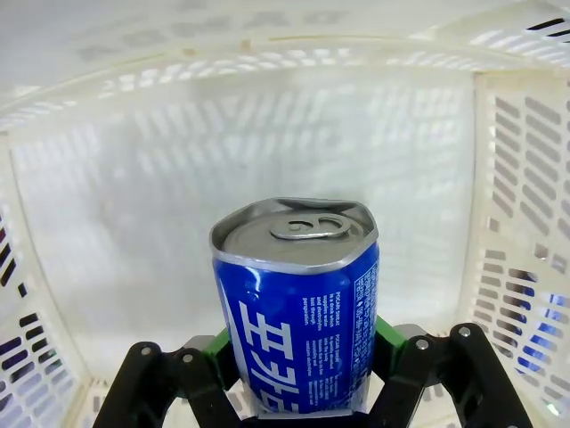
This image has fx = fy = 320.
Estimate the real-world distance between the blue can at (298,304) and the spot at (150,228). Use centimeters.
Approx. 15.4 centimetres.
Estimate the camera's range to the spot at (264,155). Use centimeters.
Approx. 20.4 centimetres.
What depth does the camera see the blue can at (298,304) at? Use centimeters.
Approx. 9.1 centimetres.
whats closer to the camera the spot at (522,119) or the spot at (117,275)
The spot at (522,119).
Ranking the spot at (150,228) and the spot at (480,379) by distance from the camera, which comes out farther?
The spot at (150,228).
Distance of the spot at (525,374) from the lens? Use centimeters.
Approx. 17.2 centimetres.
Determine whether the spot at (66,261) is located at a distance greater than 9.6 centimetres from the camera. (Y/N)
Y.
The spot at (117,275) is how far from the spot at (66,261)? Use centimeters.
Approx. 4.5 centimetres.
